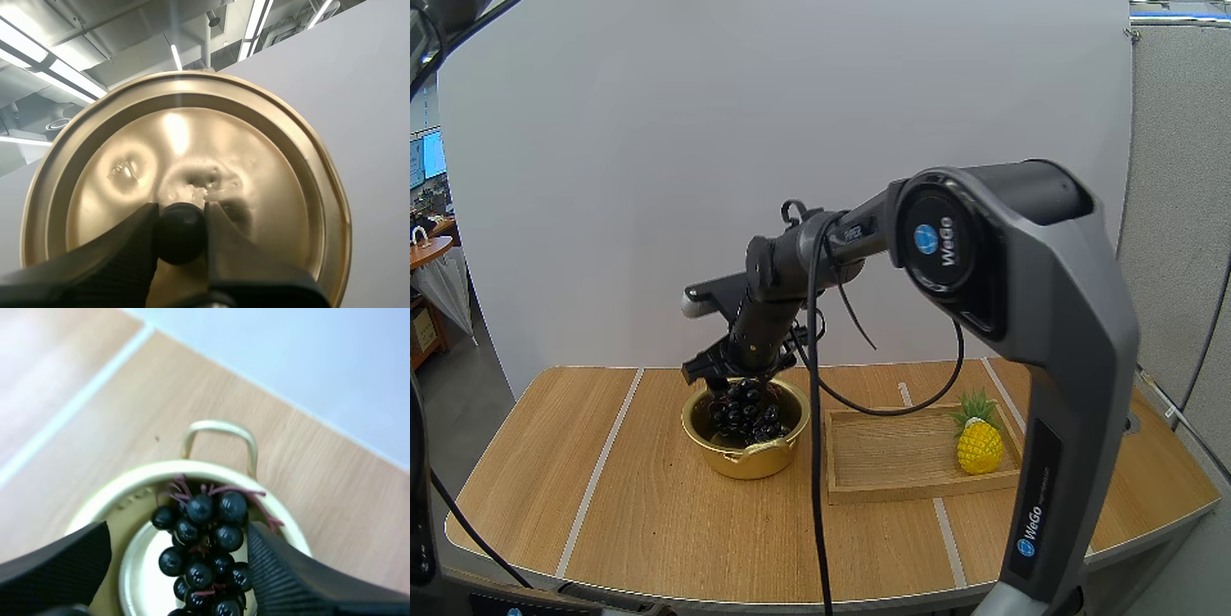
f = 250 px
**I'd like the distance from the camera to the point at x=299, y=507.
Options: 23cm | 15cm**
23cm

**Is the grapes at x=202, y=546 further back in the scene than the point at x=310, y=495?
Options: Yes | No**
No

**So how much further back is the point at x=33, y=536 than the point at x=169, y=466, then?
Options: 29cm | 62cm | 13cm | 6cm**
6cm

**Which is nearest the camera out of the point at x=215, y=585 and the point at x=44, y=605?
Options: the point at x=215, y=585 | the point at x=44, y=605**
the point at x=44, y=605

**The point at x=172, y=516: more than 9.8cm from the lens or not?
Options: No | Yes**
Yes

